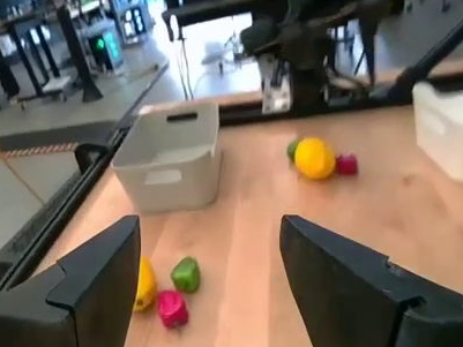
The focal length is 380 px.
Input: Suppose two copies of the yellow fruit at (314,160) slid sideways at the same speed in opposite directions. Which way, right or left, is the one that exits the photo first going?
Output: right
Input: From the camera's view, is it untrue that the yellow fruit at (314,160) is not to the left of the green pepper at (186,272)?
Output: no
